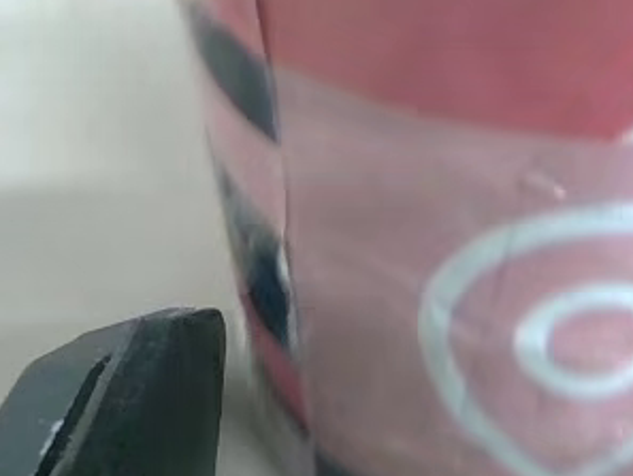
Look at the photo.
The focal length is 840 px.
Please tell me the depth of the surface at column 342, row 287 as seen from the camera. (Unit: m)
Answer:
about 0.065 metres
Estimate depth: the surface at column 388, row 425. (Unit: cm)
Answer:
about 7.1 centimetres
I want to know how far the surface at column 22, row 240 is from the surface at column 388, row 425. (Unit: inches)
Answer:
about 2.7 inches
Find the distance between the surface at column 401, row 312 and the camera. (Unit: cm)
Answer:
about 6.3 centimetres
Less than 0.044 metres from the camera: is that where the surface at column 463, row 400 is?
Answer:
no
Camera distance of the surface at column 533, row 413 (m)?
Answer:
about 0.065 metres
